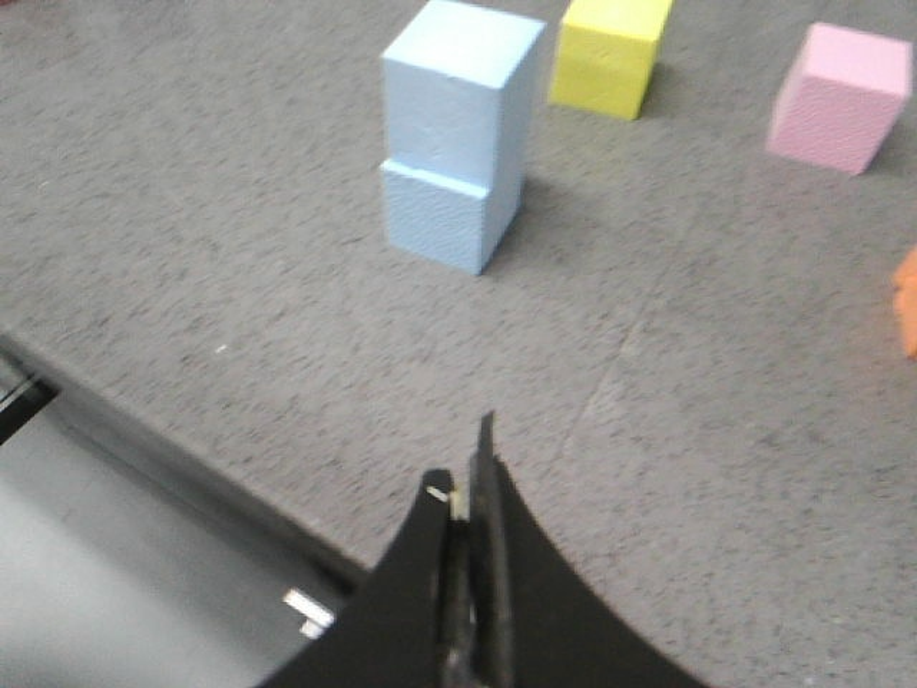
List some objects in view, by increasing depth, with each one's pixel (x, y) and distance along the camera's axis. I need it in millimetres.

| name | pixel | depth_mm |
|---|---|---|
| light blue block | [460, 79] | 318 |
| light blue block | [446, 220] | 379 |
| orange object | [906, 298] | 390 |
| orange object | [907, 268] | 396 |
| pink block | [844, 91] | 425 |
| yellow block | [606, 49] | 458 |

